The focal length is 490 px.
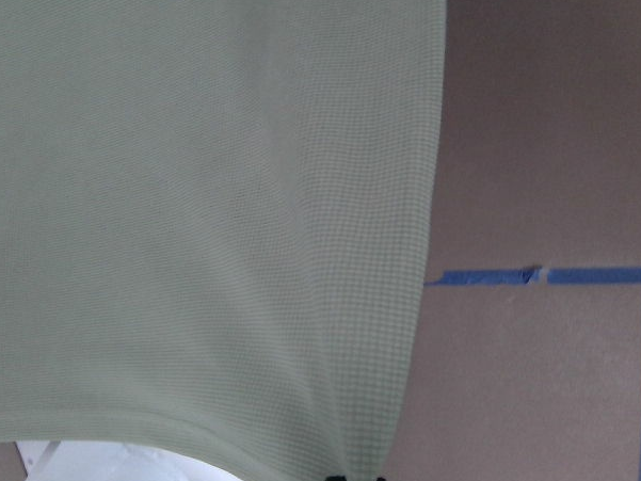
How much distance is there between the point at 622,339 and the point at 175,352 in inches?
10.59

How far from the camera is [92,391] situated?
25.6cm

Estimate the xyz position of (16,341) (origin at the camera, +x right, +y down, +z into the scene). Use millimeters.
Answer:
(-174, 58, 279)

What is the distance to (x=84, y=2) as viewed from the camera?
0.976ft

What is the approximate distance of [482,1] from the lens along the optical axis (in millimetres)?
273

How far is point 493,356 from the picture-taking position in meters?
0.34

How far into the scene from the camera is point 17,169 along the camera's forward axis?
310mm

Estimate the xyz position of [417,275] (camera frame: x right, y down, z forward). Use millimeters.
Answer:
(34, 12, 172)

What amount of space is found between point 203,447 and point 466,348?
19.8 centimetres

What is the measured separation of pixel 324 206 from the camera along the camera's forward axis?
196 mm

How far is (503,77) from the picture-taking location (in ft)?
0.93

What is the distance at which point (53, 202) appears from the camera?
0.30 m

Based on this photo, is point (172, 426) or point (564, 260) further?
point (564, 260)

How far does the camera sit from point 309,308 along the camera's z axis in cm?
19.3

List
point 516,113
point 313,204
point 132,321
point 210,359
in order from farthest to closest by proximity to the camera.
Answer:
point 516,113 > point 132,321 > point 210,359 > point 313,204

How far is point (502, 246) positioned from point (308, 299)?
0.17 meters

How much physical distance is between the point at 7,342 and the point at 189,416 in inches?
5.16

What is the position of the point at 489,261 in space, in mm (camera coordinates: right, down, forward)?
(108, 14, 319)

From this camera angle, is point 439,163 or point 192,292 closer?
point 192,292

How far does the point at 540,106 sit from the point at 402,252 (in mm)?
164

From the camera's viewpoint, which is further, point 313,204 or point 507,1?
point 507,1

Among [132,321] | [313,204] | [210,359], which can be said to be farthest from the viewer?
[132,321]

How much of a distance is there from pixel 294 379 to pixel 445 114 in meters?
0.19
